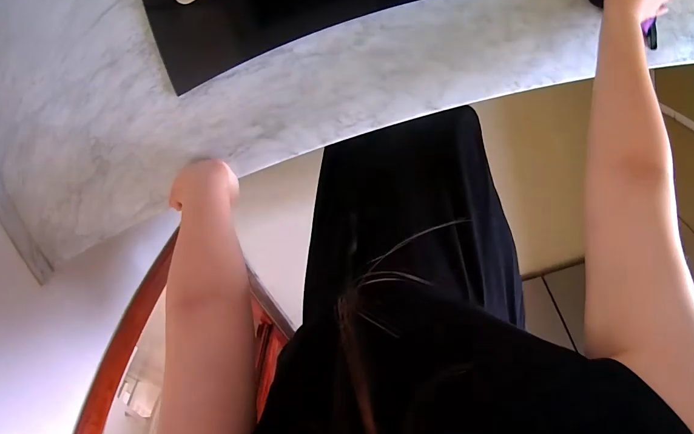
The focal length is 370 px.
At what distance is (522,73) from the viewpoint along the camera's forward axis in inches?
16.36

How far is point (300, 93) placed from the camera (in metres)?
0.458

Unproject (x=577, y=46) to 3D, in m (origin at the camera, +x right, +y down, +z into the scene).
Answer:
(0.287, -0.231, 0.379)

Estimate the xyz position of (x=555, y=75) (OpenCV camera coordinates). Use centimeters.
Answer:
(26.6, -19.4, 40.9)

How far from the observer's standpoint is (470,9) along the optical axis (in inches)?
14.96

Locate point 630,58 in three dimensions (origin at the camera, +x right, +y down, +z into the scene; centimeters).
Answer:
(29.0, -17.9, 28.4)

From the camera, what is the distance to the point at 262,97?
46.3 cm

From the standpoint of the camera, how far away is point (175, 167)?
21.05 inches

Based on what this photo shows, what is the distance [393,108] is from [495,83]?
0.137 m

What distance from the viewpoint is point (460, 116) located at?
81.8 centimetres

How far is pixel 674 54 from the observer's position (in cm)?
35.1

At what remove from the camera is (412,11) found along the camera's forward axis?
1.283 feet

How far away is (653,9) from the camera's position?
0.296 metres

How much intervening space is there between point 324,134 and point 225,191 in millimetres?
149

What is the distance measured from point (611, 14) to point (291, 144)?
0.439 meters
